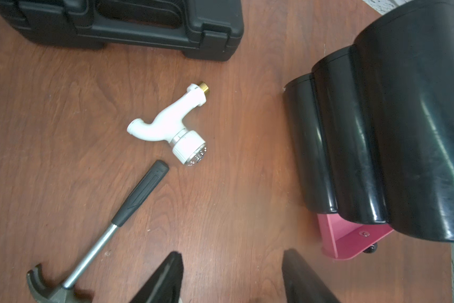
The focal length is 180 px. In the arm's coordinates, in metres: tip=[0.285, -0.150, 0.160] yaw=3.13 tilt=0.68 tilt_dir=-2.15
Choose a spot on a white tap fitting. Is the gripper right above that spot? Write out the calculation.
White tap fitting: pixel (174, 122)
Going straight down, the gripper lands at: (189, 205)
Gap right in the image ≈ -0.023 m
Gap up in the image ≈ 0.096 m
Image right, in the arm's axes = (cos(yaw), sin(yaw)) = (cos(3.13), sin(3.13)) = (-1.000, 0.012)
Image up, in the arm's axes = (-sin(yaw), cos(yaw)) = (-0.012, -1.000)
Move = gap right × image right + gap up × image up = -0.023 × (-1.000, 0.012) + 0.096 × (-0.012, -1.000) = (0.022, -0.096) m
New position = tip + move = (0.285, -0.150) + (0.022, -0.096) = (0.307, -0.246) m
Distance to move = √(0.022² + (-0.096)²) = 0.098 m
Lined up (within 0.02 m)? 0.098 ≥ 0.02, so no
